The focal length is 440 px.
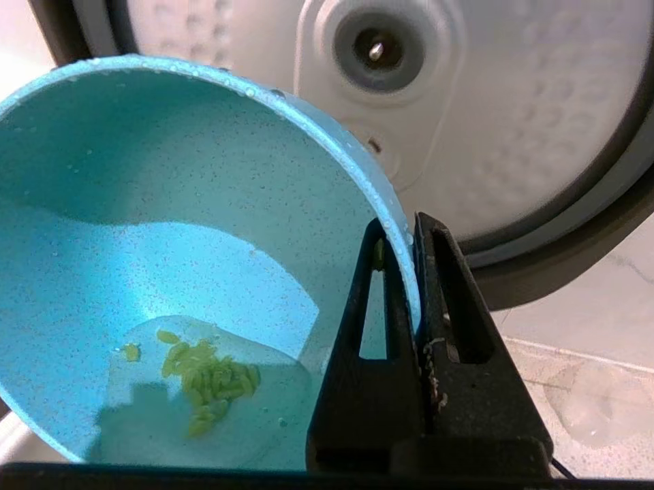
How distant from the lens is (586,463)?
14.63 inches

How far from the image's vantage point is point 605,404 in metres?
0.415

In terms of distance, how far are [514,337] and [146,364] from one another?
0.362 m

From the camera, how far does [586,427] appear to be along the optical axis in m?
0.399

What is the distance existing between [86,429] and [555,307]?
376 mm

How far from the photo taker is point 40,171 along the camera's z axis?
138 mm

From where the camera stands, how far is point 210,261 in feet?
0.586

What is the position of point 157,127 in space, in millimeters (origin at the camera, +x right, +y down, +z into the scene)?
(-53, -38, 145)

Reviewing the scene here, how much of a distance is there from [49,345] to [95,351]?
15mm

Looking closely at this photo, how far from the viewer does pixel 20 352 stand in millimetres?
146

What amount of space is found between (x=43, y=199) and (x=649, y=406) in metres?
0.520

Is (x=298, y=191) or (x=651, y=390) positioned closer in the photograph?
(x=298, y=191)

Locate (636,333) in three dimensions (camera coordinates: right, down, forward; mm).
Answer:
(292, 83, 386)

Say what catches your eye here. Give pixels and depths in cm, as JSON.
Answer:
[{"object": "teal-blue bowl", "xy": [132, 271], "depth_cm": 17.4}]

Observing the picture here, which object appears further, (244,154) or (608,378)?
(608,378)

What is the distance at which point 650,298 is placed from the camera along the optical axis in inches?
14.26

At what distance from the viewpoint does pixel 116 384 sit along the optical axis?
16.4cm
